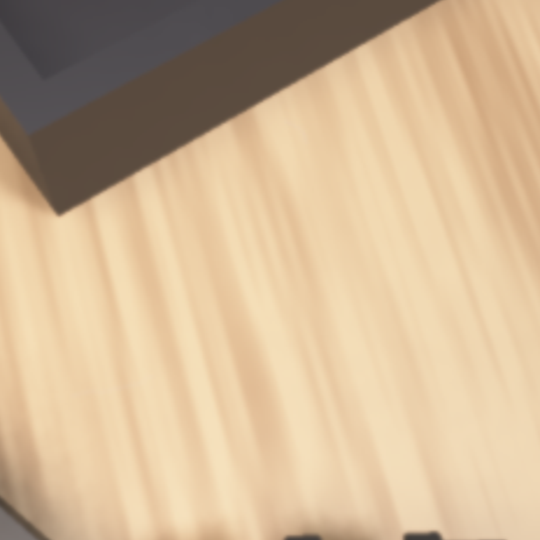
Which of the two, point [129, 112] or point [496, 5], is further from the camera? point [496, 5]
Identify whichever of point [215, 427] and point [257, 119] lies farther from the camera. point [257, 119]
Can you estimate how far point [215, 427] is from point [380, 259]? around 5.0 cm
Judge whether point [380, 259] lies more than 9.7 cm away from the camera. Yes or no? yes
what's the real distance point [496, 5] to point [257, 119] around 6.7 cm
